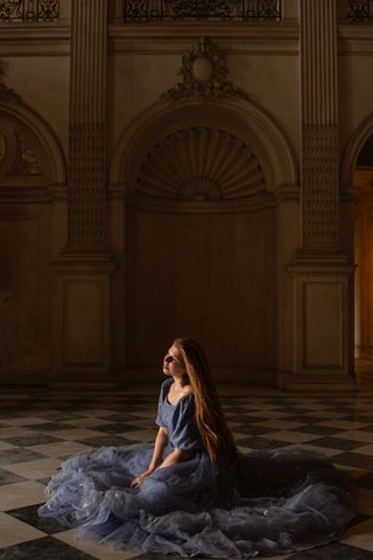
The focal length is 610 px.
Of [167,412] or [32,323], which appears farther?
[32,323]

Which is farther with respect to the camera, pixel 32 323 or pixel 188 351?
pixel 32 323

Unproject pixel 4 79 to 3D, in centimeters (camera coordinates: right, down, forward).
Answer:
(-298, -327, 985)

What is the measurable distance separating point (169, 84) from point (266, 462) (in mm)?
7540

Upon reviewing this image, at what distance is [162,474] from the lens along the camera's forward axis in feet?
9.96

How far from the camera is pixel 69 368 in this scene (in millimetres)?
9290

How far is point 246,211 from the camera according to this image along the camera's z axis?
10.9 meters

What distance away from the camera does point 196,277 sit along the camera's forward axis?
35.9 ft

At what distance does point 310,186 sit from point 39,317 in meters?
4.93

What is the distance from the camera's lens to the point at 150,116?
9803mm

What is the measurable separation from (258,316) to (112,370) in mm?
2810

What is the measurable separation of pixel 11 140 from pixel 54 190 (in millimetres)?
1309

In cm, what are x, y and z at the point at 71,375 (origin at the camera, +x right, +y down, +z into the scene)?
(-176, 146, 924)

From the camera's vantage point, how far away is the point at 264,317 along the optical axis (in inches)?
415

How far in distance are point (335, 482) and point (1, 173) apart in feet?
27.1

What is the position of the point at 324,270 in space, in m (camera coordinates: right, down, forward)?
(2.12, -0.15, 9.36)

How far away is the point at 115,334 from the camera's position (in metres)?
9.57

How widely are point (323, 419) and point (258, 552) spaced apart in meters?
4.22

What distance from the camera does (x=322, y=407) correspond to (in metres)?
7.65

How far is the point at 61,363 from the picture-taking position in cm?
933

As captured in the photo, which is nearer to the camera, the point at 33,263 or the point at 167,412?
the point at 167,412
